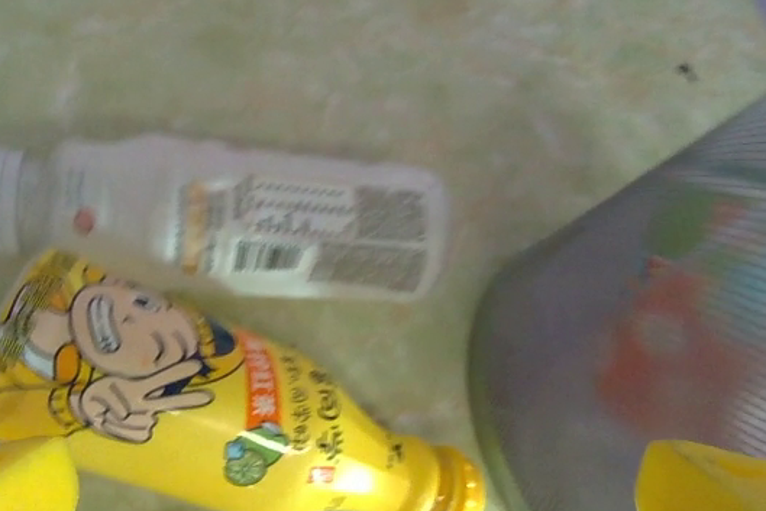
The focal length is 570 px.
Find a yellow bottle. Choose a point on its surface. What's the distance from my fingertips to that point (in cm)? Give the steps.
Where the fingertips would meet: at (355, 432), depth ≈ 9.5 cm
Yellow bottle: at (173, 403), depth ≈ 18.6 cm
Forward = object depth - fingertip depth = 18.6 - 9.5 = 9.1 cm
Right of the fingertips ≈ -5.9 cm
Down from the fingertips ≈ 1.9 cm
Total distance = √(forward² + right² + down²) = √(9.1² + (-5.9)² + 1.9²) = 11.0 cm
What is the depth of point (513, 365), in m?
0.293
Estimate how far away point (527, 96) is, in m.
0.420
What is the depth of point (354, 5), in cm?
38.2
